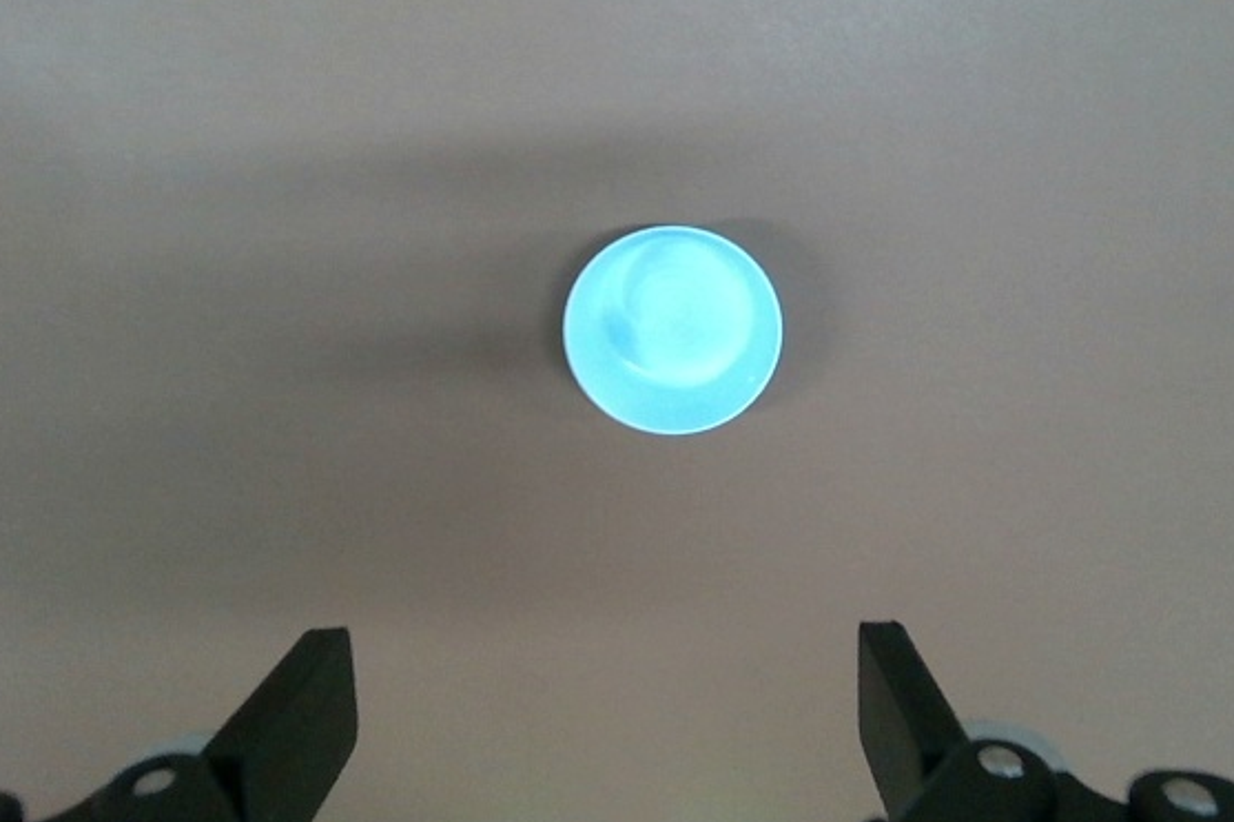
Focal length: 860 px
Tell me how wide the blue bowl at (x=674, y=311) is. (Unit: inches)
4.8 inches
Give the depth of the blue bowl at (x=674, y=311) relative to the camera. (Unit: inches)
19.9 inches
